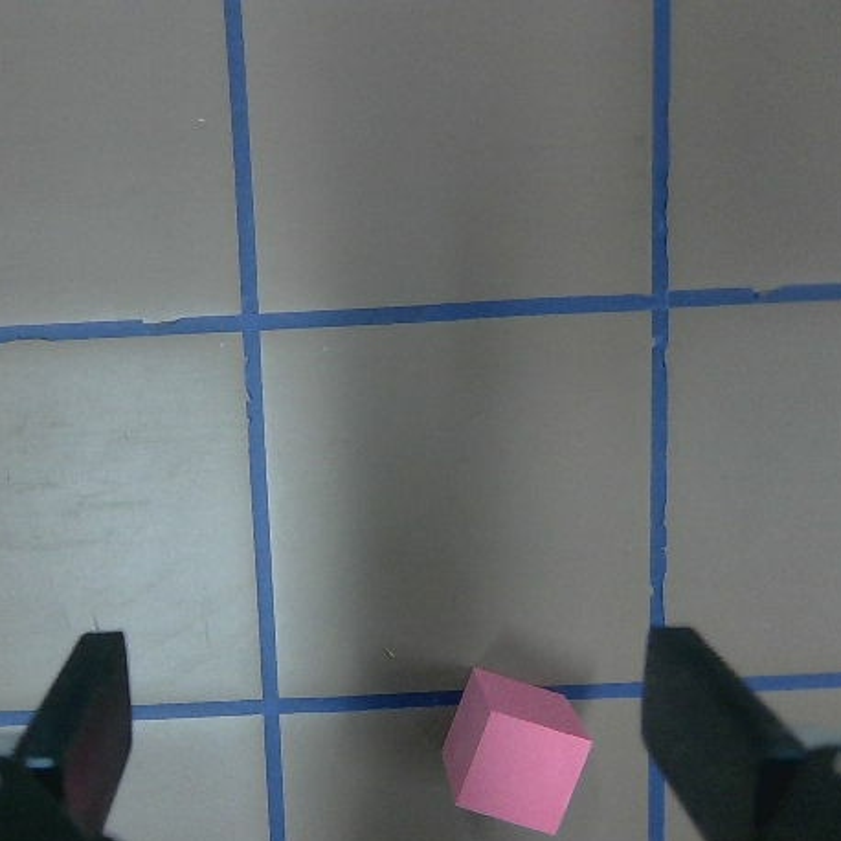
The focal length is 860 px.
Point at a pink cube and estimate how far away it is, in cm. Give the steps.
Location: (518, 742)
Opposite edges: (451, 730), (580, 773)
Apparent size = √((580 − 451)² + (773 − 730)²) = 136 px
True size ≈ 7.6 cm
Depth = focal length × true size ÷ apparent size = 860 × 7.6 ÷ 136 = 48.1 cm
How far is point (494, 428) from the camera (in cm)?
50.9
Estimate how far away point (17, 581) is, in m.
0.52
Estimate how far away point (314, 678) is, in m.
0.53
